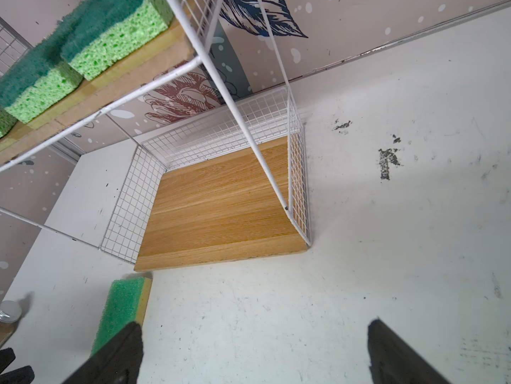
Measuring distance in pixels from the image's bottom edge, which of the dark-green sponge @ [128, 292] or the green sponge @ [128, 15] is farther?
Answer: The green sponge.
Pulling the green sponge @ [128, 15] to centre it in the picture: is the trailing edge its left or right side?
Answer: Left.
